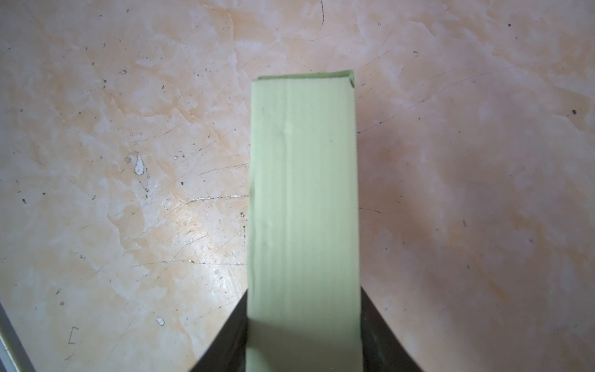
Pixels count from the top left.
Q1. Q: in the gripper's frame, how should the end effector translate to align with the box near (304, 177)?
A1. Move 0.2 centimeters right and 5.4 centimeters up.

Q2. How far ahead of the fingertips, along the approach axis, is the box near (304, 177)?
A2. 0.9 centimeters ahead.

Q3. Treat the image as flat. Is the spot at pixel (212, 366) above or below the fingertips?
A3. In the image, the spot at pixel (212, 366) is below the fingertips.

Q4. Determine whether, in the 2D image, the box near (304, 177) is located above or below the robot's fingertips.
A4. The box near (304, 177) appears above the robot's fingertips in the 2D image.

